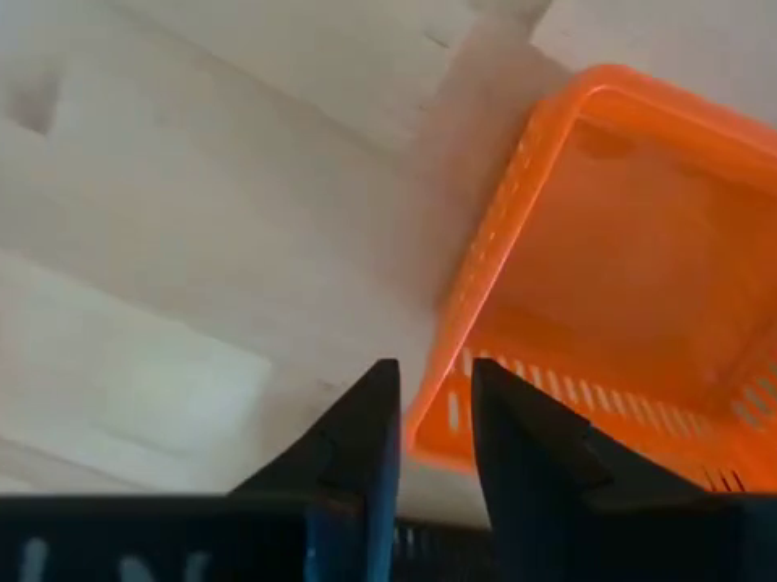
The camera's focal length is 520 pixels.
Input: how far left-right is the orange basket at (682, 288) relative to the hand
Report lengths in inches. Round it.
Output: Right by 4 inches.
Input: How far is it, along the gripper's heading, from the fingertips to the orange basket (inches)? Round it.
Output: 3 inches.
